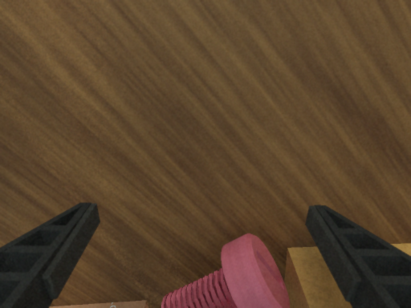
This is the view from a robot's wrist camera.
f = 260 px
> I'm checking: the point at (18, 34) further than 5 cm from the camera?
yes
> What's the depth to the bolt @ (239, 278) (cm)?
about 8.6 cm
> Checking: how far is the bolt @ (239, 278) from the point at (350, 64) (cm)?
about 7.7 cm
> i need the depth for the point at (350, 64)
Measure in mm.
about 80 mm
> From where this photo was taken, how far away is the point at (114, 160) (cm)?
about 9.5 cm
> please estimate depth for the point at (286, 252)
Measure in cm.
about 11.3 cm
